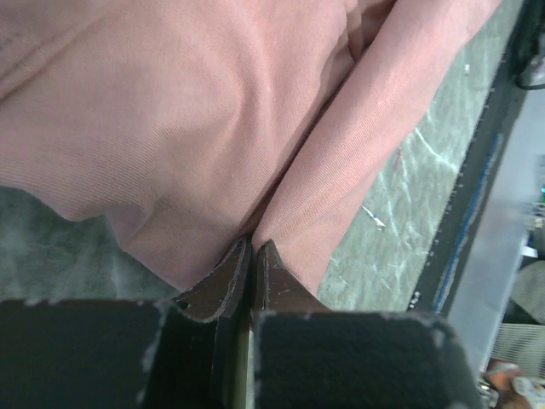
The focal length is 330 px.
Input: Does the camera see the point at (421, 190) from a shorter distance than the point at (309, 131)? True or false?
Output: false
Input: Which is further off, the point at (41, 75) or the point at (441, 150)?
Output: the point at (441, 150)
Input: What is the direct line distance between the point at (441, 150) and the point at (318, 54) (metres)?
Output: around 0.206 meters
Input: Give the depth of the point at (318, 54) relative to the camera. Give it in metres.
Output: around 0.147 meters
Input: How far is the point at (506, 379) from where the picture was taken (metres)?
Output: around 0.750 meters
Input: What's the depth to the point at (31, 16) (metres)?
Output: around 0.082 meters
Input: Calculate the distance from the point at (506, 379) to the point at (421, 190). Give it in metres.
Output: around 0.733 meters
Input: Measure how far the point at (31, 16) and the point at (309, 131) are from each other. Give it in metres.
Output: around 0.109 meters
